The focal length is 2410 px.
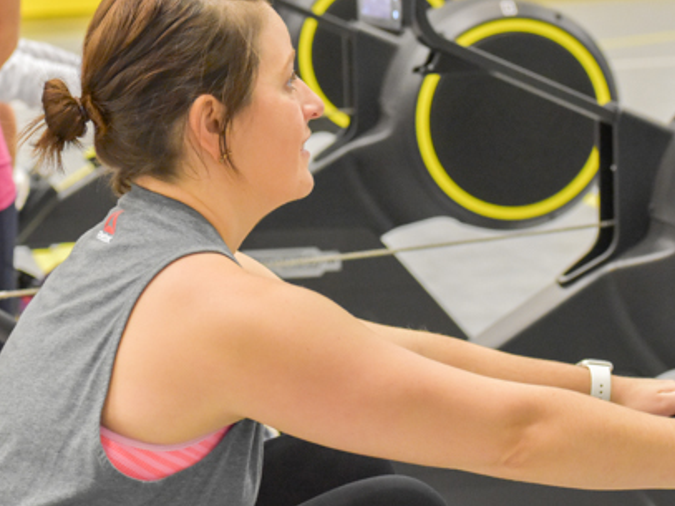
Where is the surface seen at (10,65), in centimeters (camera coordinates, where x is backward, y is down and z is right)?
(-756, -59, -102)

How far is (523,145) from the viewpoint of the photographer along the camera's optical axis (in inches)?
292

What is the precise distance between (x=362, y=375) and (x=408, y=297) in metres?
4.22

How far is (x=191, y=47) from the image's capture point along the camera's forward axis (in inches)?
95.0

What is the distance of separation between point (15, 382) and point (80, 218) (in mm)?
5449

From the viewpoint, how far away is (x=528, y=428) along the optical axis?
7.78 ft

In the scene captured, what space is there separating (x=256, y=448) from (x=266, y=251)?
4667 mm

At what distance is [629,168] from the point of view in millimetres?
5066

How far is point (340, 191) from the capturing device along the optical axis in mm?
7603

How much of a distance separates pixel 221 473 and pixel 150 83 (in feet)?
1.31

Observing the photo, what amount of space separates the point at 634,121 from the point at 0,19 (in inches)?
52.4

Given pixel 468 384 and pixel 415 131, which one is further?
pixel 415 131

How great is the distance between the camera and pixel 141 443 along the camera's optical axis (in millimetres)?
2305

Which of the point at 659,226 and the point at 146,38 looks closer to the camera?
the point at 146,38

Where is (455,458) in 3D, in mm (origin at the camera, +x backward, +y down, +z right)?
(-2336, 199, 114)

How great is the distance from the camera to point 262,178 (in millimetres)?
2553

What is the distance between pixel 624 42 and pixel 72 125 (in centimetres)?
1302

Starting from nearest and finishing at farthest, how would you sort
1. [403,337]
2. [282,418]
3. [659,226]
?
[282,418] < [403,337] < [659,226]

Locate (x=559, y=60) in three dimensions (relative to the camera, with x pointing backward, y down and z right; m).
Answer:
(-7.50, -0.60, 0.69)

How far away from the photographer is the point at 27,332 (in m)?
2.50

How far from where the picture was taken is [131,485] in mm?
2292

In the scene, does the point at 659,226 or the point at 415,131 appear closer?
the point at 659,226

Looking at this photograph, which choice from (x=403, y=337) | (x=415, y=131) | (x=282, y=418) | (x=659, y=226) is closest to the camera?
(x=282, y=418)
